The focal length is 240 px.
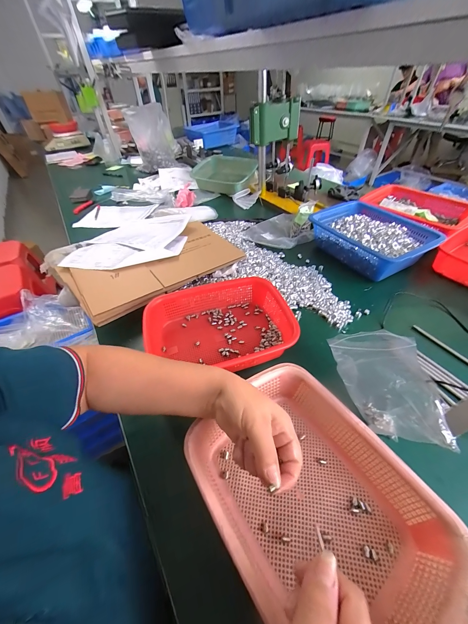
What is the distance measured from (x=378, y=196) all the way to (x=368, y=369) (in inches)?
31.44

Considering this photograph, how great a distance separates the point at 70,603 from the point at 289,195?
3.875ft

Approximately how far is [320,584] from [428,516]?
0.202 m

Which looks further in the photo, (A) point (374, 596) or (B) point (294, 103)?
(B) point (294, 103)

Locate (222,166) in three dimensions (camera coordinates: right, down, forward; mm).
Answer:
(-58, -757, 1249)

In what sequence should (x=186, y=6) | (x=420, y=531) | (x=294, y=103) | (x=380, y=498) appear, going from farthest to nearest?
(x=294, y=103), (x=186, y=6), (x=380, y=498), (x=420, y=531)

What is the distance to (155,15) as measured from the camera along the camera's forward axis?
0.623 metres

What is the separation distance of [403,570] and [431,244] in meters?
0.652

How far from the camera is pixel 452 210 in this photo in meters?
0.801

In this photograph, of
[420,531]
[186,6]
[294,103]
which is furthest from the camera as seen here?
[294,103]

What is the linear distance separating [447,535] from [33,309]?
4.252ft

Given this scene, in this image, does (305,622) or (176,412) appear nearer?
(305,622)

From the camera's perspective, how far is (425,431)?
332mm

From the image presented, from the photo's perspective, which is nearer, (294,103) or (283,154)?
(294,103)

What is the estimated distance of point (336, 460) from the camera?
0.361 metres

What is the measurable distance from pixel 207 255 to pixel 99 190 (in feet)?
2.934

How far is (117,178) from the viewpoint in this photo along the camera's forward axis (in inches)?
56.16

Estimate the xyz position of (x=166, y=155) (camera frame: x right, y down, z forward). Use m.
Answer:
(-0.388, -0.904, 1.380)

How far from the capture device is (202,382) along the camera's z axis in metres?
0.301

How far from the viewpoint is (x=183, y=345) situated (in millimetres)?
518

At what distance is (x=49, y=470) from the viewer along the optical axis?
19.2cm

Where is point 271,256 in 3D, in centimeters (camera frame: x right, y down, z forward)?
(11.8, -17.2, 74.6)

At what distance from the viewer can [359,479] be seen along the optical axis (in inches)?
13.51
